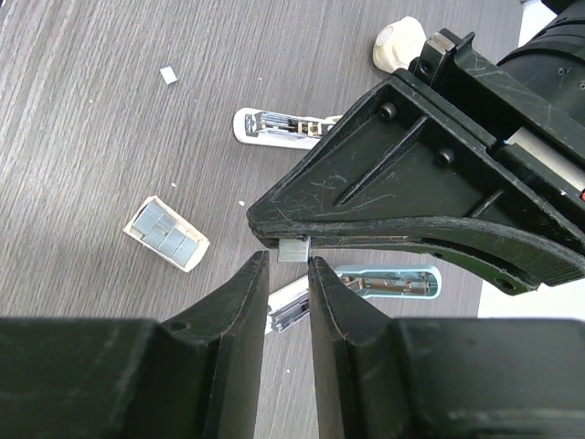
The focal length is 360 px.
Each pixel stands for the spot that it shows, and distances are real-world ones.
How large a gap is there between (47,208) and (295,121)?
20.2cm

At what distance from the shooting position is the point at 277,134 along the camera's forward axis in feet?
1.05

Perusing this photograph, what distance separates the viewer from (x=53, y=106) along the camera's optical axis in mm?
225

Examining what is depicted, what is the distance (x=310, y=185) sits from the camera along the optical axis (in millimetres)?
145

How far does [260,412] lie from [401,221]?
0.907 feet

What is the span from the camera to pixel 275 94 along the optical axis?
0.33 m

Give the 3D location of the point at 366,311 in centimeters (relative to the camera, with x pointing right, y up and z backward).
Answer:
(1.7, -2.2, -8.6)

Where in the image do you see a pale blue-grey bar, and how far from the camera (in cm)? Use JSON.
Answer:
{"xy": [393, 282], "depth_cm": 32.9}

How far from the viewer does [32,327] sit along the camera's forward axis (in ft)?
0.11

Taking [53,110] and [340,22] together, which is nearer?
[53,110]

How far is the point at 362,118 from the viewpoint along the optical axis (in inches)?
5.77

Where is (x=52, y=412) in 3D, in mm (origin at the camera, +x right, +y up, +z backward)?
(-20, -16, -29)

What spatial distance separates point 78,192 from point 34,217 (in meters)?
0.03

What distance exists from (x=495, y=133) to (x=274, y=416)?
1.046 feet

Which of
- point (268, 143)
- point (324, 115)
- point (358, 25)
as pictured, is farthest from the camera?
point (358, 25)

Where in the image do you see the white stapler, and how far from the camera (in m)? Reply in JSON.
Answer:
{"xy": [274, 128], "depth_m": 0.313}

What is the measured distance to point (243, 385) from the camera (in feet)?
0.27

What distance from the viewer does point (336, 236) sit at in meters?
0.14

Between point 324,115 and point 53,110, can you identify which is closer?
point 53,110
